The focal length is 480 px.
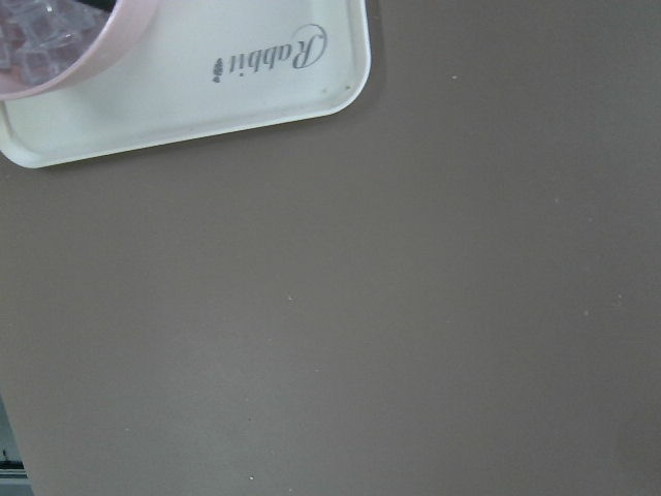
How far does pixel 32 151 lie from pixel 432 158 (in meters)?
0.311

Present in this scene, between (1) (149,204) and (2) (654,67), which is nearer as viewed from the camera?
(2) (654,67)

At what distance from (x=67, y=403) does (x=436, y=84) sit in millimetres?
439

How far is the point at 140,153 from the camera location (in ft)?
1.207

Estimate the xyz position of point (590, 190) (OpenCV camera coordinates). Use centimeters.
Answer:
(16.8, -3.9, 31.2)

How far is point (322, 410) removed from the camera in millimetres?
406

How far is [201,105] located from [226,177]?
5.3 cm

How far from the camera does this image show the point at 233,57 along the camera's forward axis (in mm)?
327

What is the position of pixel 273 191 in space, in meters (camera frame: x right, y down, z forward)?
(-0.043, -0.044, 0.356)

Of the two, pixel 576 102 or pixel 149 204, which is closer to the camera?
pixel 576 102

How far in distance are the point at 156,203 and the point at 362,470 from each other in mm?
284

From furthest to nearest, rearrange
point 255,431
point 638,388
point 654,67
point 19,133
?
point 255,431
point 19,133
point 638,388
point 654,67

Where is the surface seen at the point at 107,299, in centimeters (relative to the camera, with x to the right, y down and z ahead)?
(-19.3, 4.2, 41.5)

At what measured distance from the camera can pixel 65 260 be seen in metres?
0.412

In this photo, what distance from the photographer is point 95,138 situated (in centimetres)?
36.6

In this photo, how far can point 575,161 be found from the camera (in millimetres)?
308

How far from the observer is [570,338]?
344mm

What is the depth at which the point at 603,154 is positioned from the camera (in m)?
0.303

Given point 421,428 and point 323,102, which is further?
point 421,428

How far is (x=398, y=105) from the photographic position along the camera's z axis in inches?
12.60

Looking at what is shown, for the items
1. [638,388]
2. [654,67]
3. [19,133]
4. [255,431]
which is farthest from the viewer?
[255,431]

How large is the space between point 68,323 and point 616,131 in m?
0.457

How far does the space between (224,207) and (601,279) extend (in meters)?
0.274
